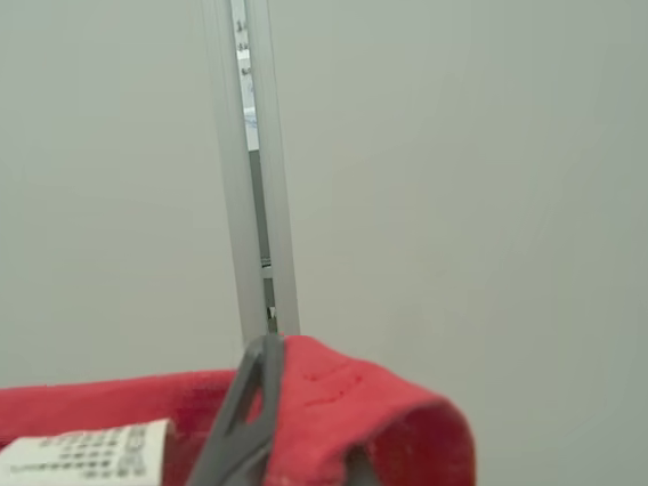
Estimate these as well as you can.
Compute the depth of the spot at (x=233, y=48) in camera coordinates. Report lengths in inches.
Looks like 28.9 in.
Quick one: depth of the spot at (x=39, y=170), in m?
Looks like 0.763 m.
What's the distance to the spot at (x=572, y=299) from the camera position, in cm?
Approximately 72.5 cm.
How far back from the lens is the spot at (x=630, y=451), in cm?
It's 71.3 cm away.
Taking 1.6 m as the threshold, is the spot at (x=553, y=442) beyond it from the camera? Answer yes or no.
No
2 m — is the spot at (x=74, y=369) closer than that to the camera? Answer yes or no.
Yes
